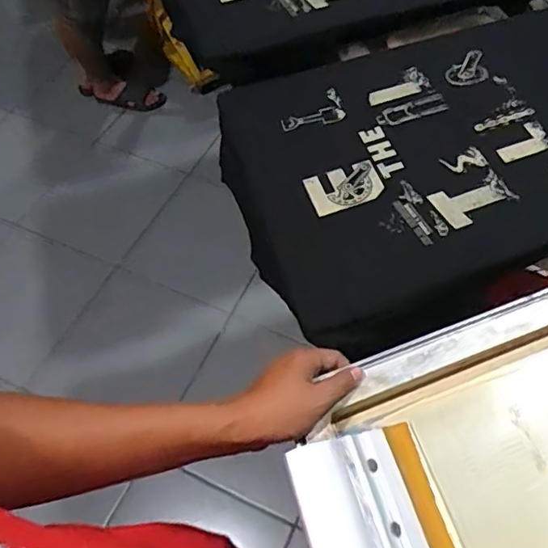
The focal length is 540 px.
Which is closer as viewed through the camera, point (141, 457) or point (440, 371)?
point (141, 457)

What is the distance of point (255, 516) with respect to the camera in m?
1.307

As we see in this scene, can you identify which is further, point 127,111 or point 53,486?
point 127,111

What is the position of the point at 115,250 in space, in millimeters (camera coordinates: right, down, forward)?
(-576, -103, 2109)

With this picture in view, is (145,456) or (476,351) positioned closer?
(145,456)

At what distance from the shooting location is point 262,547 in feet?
4.209

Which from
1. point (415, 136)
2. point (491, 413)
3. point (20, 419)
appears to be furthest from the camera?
point (415, 136)

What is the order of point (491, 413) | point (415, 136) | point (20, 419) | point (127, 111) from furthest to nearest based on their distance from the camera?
point (127, 111), point (415, 136), point (491, 413), point (20, 419)

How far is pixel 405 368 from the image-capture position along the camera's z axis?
52.5 cm

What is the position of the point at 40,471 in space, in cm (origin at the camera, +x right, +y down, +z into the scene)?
(-16.9, 14.0, 45.3)

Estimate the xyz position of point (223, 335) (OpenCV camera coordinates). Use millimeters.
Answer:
(-134, 160, 1591)

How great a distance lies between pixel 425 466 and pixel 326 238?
268 millimetres

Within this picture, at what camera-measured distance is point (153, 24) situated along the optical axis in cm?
191.4

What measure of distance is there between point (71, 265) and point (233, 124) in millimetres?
1587

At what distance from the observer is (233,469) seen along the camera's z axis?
1331 millimetres

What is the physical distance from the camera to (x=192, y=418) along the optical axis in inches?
18.64

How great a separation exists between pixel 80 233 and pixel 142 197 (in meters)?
0.299

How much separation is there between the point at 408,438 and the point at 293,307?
0.190 meters

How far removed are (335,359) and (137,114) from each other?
172.3cm

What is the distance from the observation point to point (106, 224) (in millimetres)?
2064

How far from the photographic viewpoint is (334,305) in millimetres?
606

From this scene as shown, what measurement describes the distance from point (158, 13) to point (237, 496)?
58.36 inches

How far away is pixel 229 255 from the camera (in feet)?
6.216
